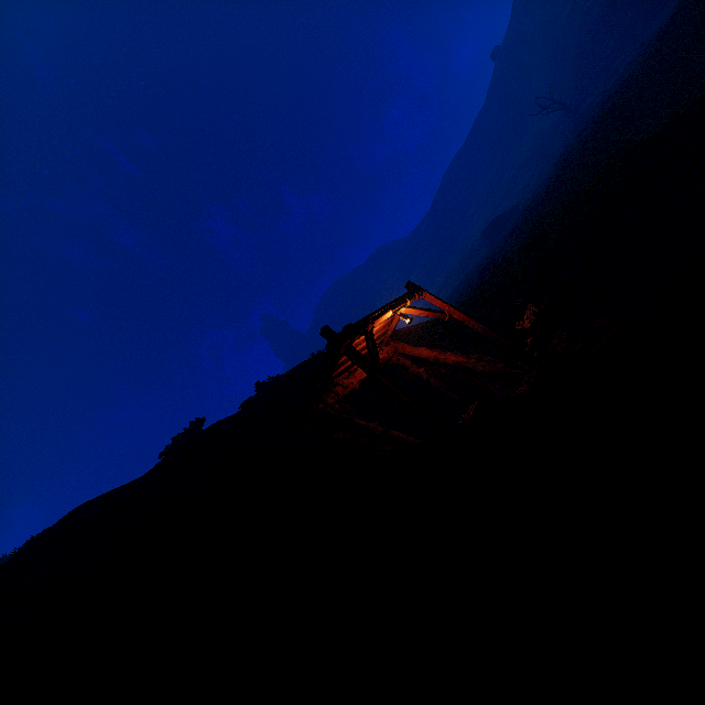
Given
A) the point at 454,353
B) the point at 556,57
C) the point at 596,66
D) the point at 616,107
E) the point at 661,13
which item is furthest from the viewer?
the point at 556,57

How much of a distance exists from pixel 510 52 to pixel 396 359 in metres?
89.7

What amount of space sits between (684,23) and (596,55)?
3471 centimetres

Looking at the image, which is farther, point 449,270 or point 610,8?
point 449,270

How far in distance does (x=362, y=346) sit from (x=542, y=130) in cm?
6898

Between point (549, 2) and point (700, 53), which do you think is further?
point (549, 2)

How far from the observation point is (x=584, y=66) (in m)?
47.2

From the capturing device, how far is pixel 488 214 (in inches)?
2832

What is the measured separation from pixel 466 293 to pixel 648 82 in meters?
18.9

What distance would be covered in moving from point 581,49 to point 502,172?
1154 inches

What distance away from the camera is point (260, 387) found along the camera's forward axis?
1591cm

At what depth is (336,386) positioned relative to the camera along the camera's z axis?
10180 millimetres

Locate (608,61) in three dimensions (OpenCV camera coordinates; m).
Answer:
(31.31, -35.62, 43.09)

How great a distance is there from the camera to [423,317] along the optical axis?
76875mm

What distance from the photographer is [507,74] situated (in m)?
74.4

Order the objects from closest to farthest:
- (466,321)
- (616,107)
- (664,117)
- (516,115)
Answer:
(466,321) → (664,117) → (616,107) → (516,115)

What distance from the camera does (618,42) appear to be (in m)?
41.1

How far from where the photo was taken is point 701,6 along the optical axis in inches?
728

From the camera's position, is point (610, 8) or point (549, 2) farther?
point (549, 2)

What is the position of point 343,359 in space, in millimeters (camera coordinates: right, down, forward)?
(-262, 200, 9859)

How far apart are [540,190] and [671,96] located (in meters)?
22.3

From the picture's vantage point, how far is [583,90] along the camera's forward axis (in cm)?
4881

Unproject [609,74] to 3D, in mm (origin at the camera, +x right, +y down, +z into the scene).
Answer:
(30054, -32500, 41188)
